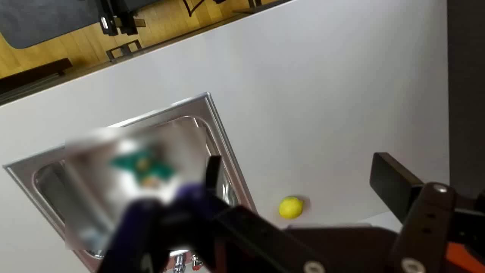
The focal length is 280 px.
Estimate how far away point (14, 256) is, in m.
0.704
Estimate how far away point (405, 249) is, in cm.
7.4
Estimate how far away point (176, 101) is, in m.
0.590
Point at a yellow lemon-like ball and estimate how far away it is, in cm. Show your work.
Location: (291, 207)
Endpoints: (279, 205), (302, 210)
Span in the image = sqrt((302 - 279)**2 + (210 - 205)**2) = 24 px
Actual span ~ 5.9 cm
Depth = focal length * actual span / span in the image = 280 * 5.9 / 24 = 68.8 cm
